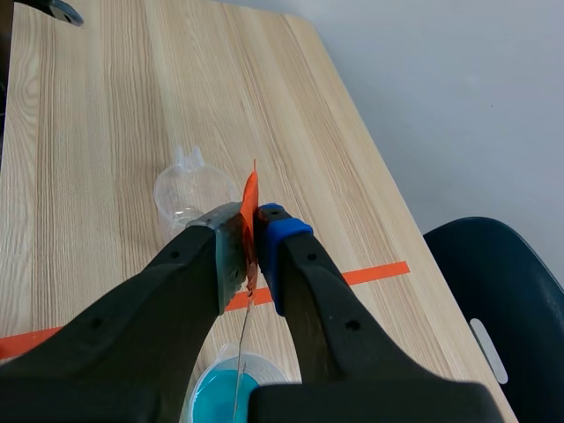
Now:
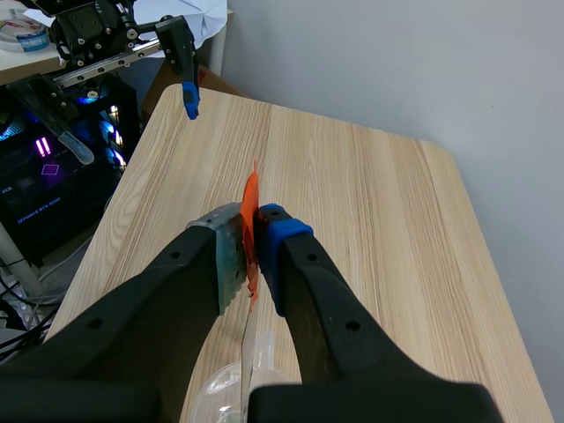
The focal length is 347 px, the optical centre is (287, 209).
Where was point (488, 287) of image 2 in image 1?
[351, 117]
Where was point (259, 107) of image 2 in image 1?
out of view
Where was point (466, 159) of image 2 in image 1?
[324, 26]
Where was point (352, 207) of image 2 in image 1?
[238, 71]
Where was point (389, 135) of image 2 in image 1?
[257, 11]
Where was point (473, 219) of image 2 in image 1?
[335, 72]
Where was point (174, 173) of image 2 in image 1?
[64, 56]
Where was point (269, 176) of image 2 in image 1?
[158, 53]
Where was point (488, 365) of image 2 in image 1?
[356, 164]
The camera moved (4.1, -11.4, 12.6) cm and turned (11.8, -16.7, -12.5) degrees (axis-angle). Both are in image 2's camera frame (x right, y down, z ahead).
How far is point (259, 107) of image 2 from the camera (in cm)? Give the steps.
Match in image 1: out of view, so can't triangulate
Estimated depth ~ 67.2 cm
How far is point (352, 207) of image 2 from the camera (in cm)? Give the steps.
Match in image 1: (238, 71)
Lens distortion: small
Without the rotation = (238, 71) rotated by (-11.8, 16.7, 12.5) degrees = (362, 151)
Shift in y = 151 - 207 = -56 px
Pixels from centre = 151 - 209 = -58 px
Depth = (focal length * move down - pixels from centre * move ahead) / shift = (347 * (-11.4) - (-58) * 12.6) / (-56) = (-3955.8 - (-730.8)) / (-56) = -3225 / (-56) = 57.6 cm
